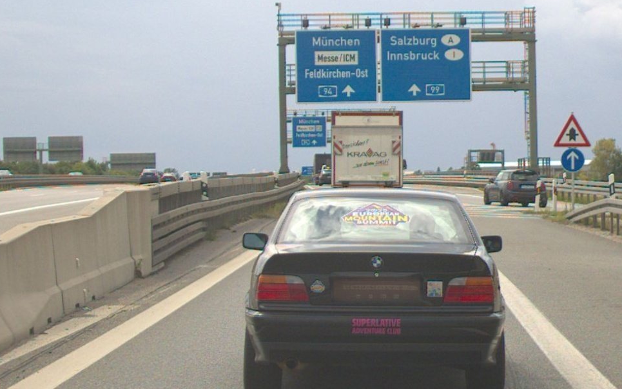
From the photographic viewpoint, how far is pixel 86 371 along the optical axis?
16096 millimetres

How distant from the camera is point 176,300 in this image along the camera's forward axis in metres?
24.3

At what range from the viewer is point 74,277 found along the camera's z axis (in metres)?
21.7

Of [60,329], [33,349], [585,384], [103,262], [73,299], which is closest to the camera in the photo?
[585,384]

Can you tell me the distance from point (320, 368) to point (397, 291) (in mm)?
628

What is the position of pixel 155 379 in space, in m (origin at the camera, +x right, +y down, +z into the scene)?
(-1.09, 1.29, 15.61)

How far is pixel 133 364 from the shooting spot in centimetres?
1664

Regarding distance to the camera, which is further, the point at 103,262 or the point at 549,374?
the point at 103,262

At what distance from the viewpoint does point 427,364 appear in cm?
1272

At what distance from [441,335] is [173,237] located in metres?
18.3

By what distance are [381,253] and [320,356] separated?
0.69 m

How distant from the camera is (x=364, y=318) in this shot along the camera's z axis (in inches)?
502

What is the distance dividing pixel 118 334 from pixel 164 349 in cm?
144

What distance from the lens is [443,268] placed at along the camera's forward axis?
41.7 ft

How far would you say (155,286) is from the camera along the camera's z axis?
27023 mm

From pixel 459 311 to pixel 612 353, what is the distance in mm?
5365

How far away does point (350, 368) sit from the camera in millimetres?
12700

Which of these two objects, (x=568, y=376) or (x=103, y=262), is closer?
(x=568, y=376)

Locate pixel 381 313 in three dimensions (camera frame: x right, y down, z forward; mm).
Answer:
(408, 685, 12746)

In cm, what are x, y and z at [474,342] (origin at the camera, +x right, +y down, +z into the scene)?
(95, 86, 1282)

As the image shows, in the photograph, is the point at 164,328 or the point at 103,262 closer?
the point at 164,328

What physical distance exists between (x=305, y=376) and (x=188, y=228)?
19797 mm

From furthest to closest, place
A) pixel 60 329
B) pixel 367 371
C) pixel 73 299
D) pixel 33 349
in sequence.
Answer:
pixel 73 299 > pixel 60 329 > pixel 33 349 > pixel 367 371
